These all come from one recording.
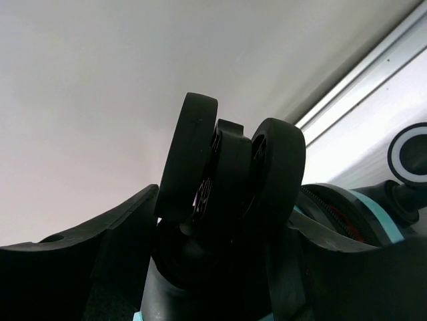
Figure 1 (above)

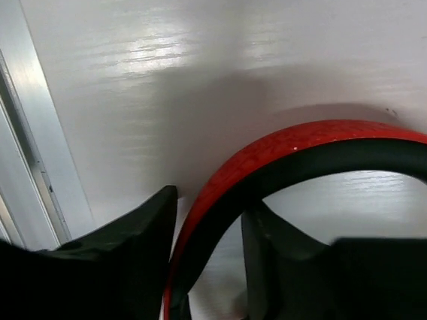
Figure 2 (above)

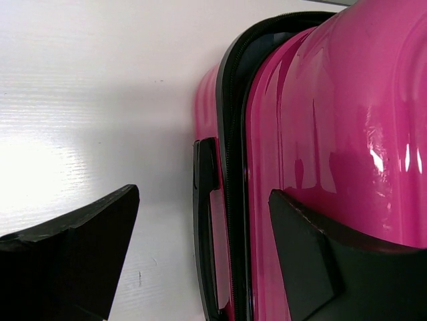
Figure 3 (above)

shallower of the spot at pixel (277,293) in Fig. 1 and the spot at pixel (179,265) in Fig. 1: the spot at pixel (277,293) in Fig. 1
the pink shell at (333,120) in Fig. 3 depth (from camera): 107 mm
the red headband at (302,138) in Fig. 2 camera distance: 112 mm
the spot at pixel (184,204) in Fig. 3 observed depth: 304 mm
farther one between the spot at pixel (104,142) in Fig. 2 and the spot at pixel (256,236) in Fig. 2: the spot at pixel (104,142) in Fig. 2
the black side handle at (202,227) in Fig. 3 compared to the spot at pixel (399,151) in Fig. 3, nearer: the spot at pixel (399,151) in Fig. 3
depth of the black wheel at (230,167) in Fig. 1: 100 mm
